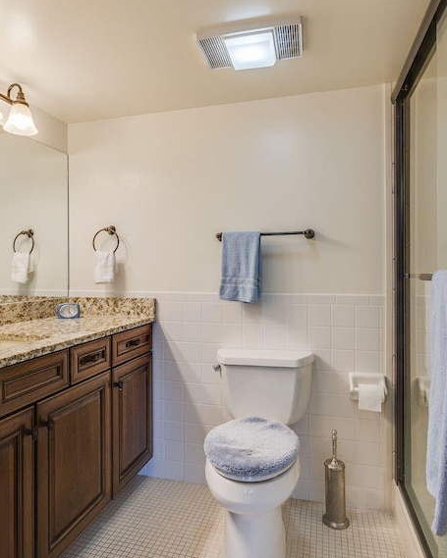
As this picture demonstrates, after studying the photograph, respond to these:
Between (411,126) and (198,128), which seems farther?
(198,128)

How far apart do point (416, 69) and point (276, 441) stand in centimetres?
159

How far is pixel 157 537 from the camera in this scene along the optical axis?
5.72 feet

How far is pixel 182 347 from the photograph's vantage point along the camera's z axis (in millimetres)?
2219

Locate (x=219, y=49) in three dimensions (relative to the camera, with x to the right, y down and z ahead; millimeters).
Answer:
(-18, -923, 1573)

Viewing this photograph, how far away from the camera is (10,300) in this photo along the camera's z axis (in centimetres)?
206

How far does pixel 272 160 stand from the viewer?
2098 millimetres

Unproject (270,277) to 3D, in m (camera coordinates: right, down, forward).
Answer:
(0.25, -0.01, 2.11)

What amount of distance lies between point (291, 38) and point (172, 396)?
1.83 m

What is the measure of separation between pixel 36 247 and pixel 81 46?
3.64 feet

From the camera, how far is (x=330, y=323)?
2049 mm

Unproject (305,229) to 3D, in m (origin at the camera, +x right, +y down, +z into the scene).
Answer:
(0.42, -0.25, 2.06)

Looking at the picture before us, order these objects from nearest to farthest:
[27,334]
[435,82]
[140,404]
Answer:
[435,82]
[27,334]
[140,404]

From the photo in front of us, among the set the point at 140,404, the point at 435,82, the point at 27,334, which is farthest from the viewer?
the point at 140,404

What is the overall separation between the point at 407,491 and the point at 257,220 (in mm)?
1439

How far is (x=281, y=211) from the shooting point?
82.2 inches

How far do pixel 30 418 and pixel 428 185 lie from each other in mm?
1667

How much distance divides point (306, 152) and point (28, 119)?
139cm

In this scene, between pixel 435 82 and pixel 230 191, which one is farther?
pixel 230 191

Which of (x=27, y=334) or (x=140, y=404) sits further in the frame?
(x=140, y=404)

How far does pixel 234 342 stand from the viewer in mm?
2140

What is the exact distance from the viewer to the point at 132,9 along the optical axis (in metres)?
1.35

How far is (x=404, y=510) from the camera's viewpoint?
1.77 metres
